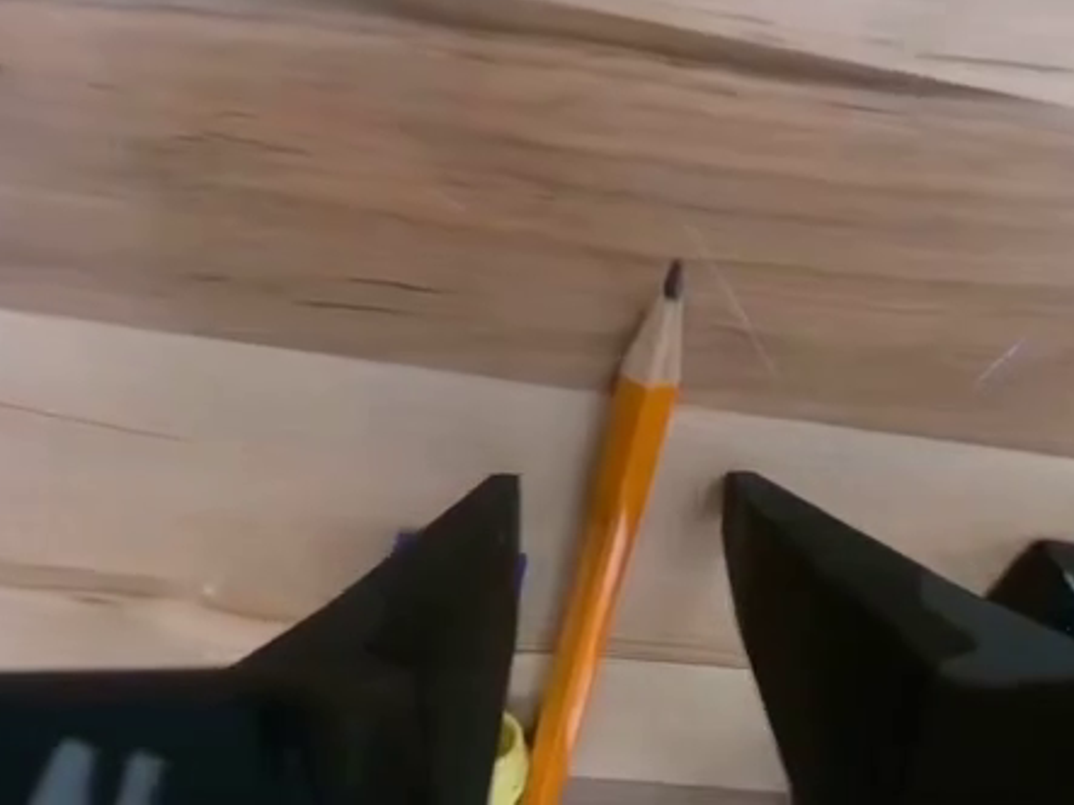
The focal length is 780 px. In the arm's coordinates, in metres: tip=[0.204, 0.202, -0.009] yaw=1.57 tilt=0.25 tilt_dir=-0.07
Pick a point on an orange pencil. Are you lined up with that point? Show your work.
Orange pencil: at (653, 360)
Where the gripper would land: (633, 494)
Gap right in the picture ~ 0.002 m
Gap up in the picture ~ 0.022 m
Picture right, in the arm's axes = (cos(yaw), sin(yaw)) = (cos(1.57), sin(1.57)) = (0.001, 1.000)
Picture up, in the arm's axes = (-sin(yaw), cos(yaw)) = (-1.000, 0.001)
Move = gap right * picture right + gap up * picture up = 0.002 * (0.001, 1.000) + 0.022 * (-1.000, 0.001) = (-0.022, 0.002) m
Goal = tip + move = (0.204, 0.202) + (-0.022, 0.002) = (0.182, 0.204) m
Distance to move = sqrt((-0.022)**2 + 0.002**2) = 0.022 m
Lined up (within 0.02 m)? 0.022 >= 0.02, so no
